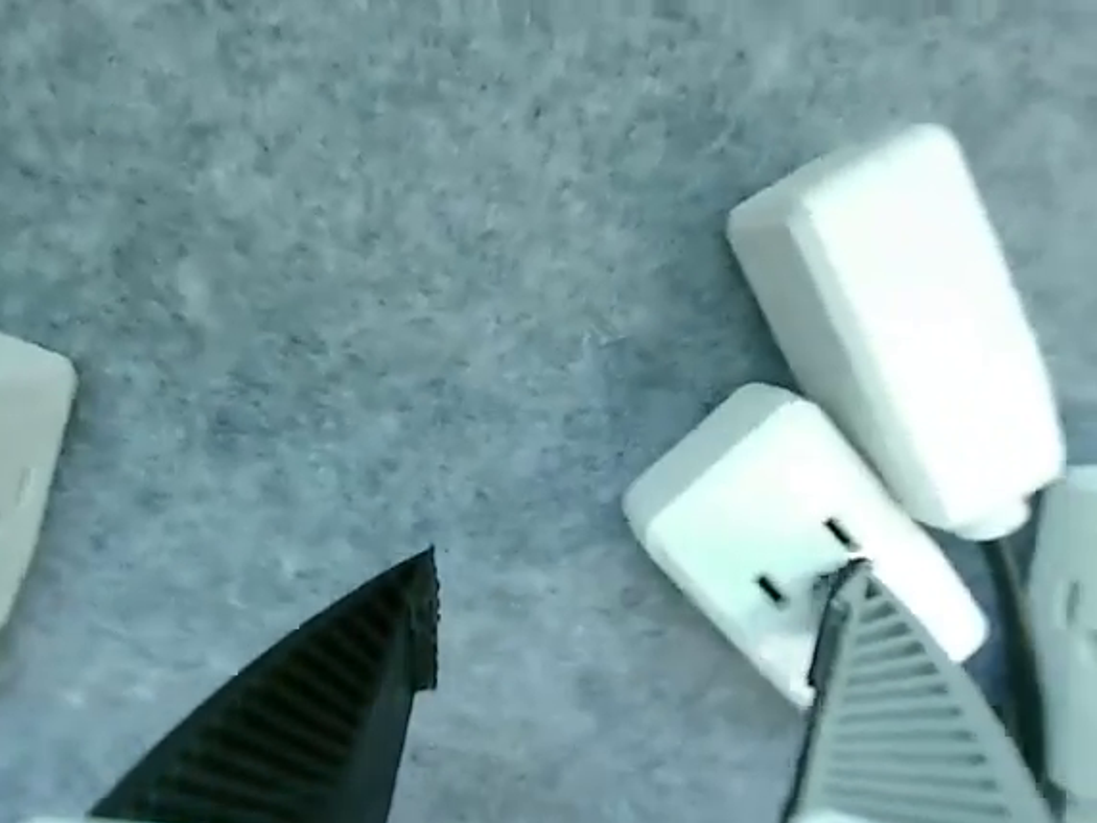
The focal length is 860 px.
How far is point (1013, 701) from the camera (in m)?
0.140
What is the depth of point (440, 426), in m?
0.136
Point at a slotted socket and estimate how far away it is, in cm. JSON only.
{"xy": [752, 526], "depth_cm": 12.4}
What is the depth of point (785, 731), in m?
0.144
